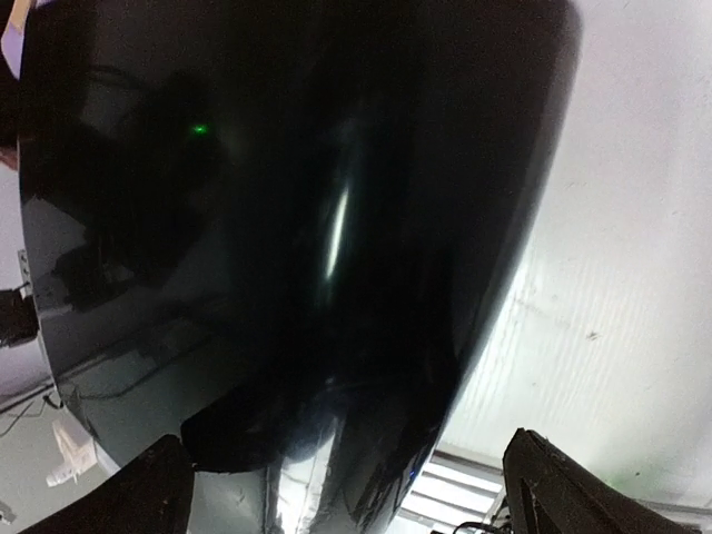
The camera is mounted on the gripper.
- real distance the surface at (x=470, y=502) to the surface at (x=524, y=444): 9 inches
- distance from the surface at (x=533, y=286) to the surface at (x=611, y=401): 4 inches
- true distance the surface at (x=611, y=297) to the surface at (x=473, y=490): 7 inches
